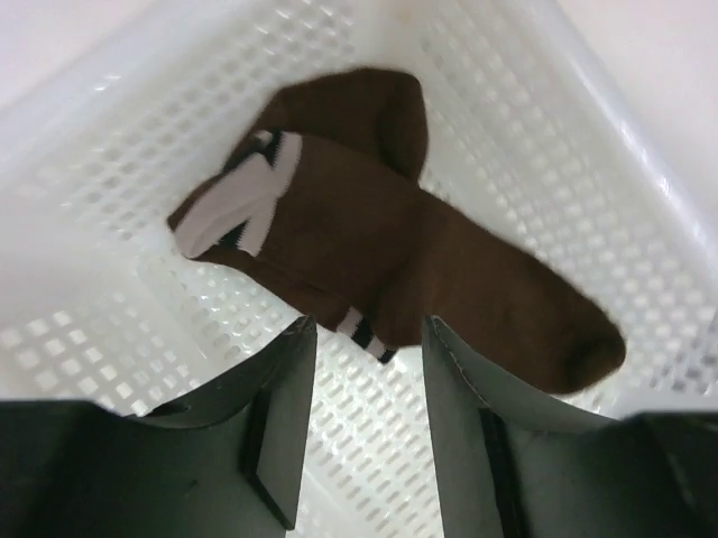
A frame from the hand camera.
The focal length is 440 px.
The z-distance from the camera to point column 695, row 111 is 30.5 centimeters.
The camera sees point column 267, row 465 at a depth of 8.3 centimeters.
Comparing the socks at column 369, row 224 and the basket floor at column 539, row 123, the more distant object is the socks.
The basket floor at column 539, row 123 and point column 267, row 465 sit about 19.3 centimeters from each other.
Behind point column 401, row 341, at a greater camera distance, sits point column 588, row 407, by 4.7 centimeters.
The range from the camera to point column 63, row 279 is 19.7 centimeters.
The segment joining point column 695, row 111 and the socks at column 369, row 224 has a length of 25.1 centimeters.
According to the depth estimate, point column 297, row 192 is 23.3 centimeters from the camera.
